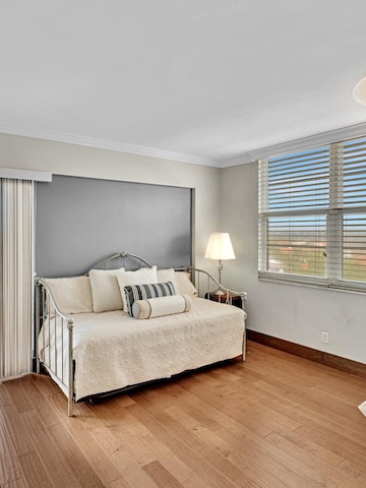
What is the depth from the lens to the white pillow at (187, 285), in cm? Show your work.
Edge pixels: (175, 271), (196, 295)
Physical size parallel to the image plane ~ 41.5 cm
Size in pixels = sqrt((196 - 175)**2 + (295 - 271)**2) = 32 px
Focal length ~ 340 px
Distance = focal length * physical size / size in pixels = 340 * 41.5 / 32 = 440.9 cm
